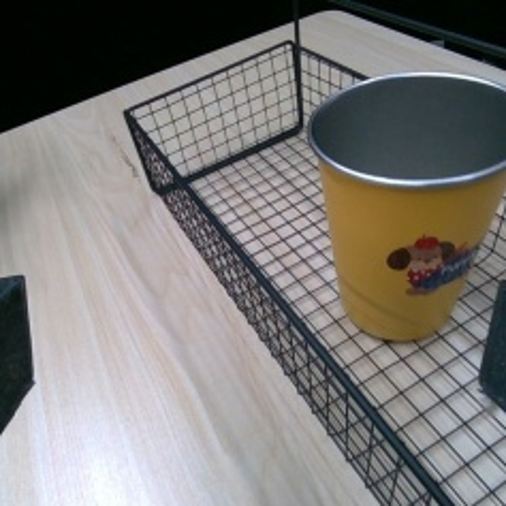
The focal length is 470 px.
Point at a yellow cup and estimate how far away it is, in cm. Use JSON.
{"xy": [423, 137], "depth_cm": 22.6}
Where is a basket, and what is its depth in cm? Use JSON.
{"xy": [440, 453], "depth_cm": 20.3}
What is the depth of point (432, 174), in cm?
23.4
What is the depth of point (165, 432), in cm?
23.8
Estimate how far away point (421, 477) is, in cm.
12.8
